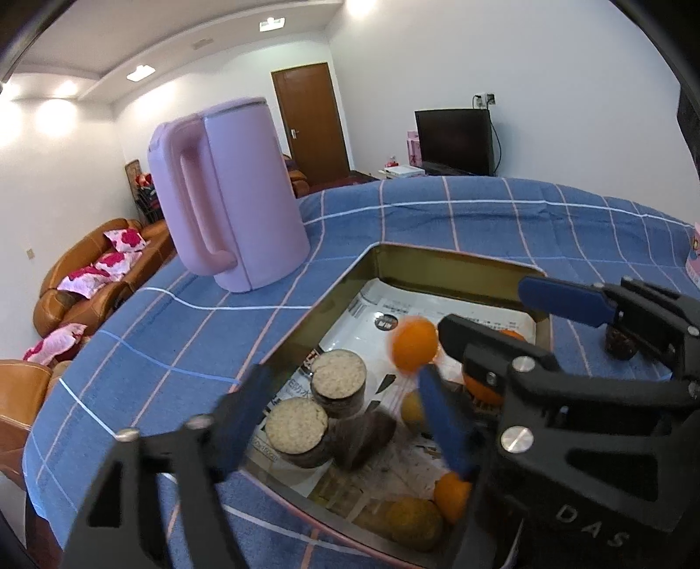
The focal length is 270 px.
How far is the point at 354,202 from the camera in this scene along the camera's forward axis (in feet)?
1.17

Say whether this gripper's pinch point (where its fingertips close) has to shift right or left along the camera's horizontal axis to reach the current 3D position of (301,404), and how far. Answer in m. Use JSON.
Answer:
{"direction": "left", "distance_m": 0.021}

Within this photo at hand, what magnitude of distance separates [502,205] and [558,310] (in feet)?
0.80

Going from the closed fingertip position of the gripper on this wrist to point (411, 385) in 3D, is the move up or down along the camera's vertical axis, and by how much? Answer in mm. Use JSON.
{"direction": "down", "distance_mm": 22}

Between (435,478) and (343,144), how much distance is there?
446.5 centimetres

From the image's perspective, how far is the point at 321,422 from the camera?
4.85 inches

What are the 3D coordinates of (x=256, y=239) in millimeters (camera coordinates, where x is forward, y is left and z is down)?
(278, 94, -66)

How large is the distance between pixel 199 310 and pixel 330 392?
0.22m

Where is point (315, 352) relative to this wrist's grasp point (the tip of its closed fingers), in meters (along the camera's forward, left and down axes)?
(0.057, 0.019, 0.003)

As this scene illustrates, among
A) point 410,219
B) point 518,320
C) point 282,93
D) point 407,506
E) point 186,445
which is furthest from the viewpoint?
point 282,93

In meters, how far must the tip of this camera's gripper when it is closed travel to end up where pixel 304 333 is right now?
0.05

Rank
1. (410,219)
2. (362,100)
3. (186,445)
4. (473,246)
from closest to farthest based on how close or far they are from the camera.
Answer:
(186,445), (473,246), (410,219), (362,100)

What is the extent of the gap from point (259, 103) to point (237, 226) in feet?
0.46

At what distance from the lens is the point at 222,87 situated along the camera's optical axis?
8.971ft

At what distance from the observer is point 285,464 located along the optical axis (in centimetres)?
13.2

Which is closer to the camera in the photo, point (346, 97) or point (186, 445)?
point (186, 445)

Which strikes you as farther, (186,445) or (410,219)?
(410,219)

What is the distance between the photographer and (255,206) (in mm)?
262

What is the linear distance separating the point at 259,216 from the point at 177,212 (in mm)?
97

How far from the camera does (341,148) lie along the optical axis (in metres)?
3.80

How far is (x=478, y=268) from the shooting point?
0.19 metres

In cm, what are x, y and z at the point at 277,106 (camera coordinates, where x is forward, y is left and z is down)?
(316.0, 97.6, -288.9)

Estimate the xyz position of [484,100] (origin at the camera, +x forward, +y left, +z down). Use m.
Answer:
(1.111, -0.862, -1.199)

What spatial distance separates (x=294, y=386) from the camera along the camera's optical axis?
0.552 feet

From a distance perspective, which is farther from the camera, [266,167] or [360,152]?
[360,152]

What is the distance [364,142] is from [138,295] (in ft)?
12.16

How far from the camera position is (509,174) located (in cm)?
126.1
